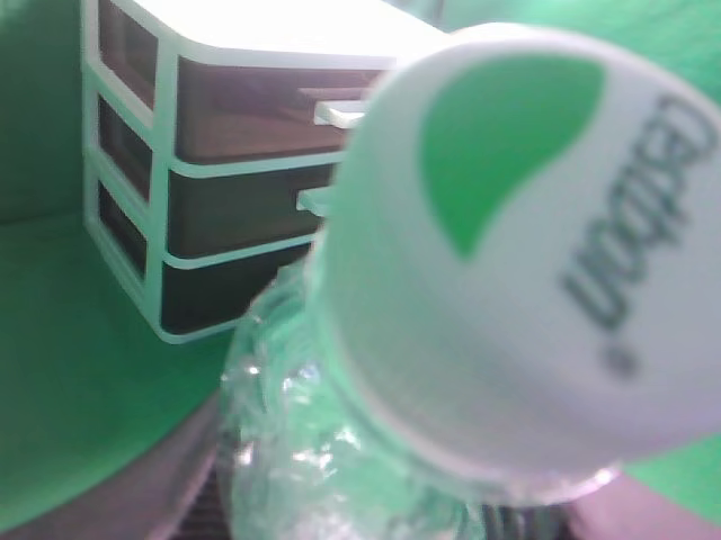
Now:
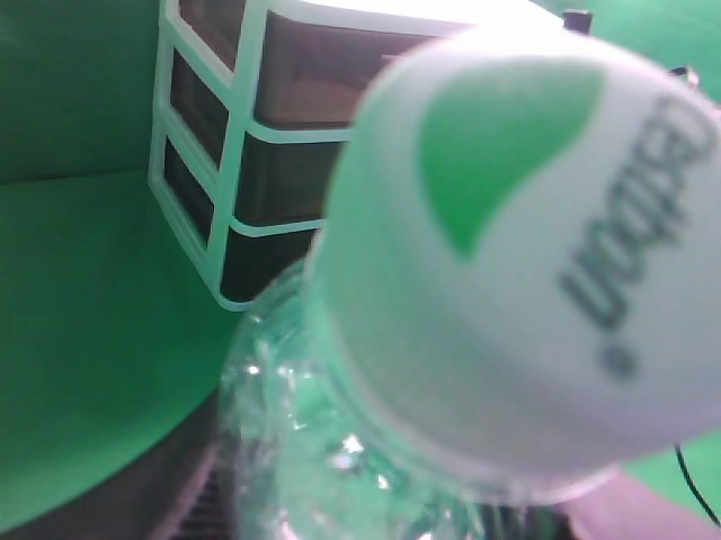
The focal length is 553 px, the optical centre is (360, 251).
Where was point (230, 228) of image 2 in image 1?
[164, 263]
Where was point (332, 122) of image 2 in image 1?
[255, 153]
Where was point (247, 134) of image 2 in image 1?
[171, 171]
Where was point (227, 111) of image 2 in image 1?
[150, 151]
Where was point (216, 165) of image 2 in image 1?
[146, 203]
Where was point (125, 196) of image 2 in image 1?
[61, 239]
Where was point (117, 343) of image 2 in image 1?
[56, 386]
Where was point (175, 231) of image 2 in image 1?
[113, 269]
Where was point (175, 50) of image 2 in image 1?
[98, 94]
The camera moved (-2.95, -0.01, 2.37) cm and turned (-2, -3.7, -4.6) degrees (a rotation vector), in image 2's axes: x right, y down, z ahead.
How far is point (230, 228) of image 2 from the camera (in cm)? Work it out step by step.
In image 1: (164, 263)
Lens distortion: small
With the camera's turn undone = (164, 263) rotated by (2, 3.7, 4.6) degrees = (204, 230)
Disparity in x = 204 - 230 = -26 px
Pixels from centre = 204 - 360 = -156 px
Depth = (focal length * move right - pixels from centre * move ahead) / disparity = (553 * (-2.95) - (-156) * 2.37) / (-26) = (-1631.35 - (-369.72)) / (-26) = -1261.63 / (-26) = 48.5 cm
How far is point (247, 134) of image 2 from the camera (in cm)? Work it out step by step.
In image 1: (171, 171)
Lens distortion: small
With the camera's turn undone = (171, 171) rotated by (2, 3.7, 4.6) degrees = (217, 140)
Disparity in x = 217 - 247 = -30 px
Pixels from centre = 217 - 360 = -143 px
Depth = (focal length * move right - pixels from centre * move ahead) / disparity = (553 * (-2.95) - (-143) * 2.37) / (-30) = (-1631.35 - (-338.91)) / (-30) = -1292.44 / (-30) = 43.1 cm
